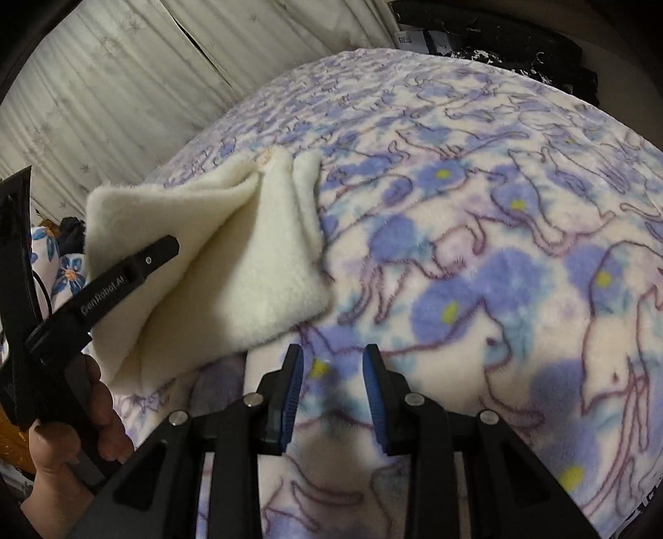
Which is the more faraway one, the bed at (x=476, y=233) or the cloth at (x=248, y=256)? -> cloth
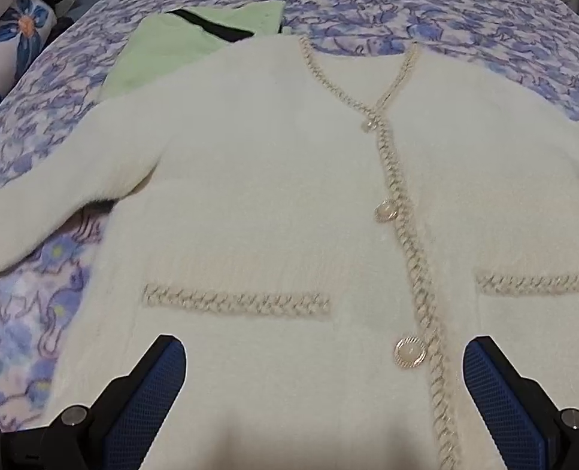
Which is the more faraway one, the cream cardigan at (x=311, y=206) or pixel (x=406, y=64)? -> pixel (x=406, y=64)
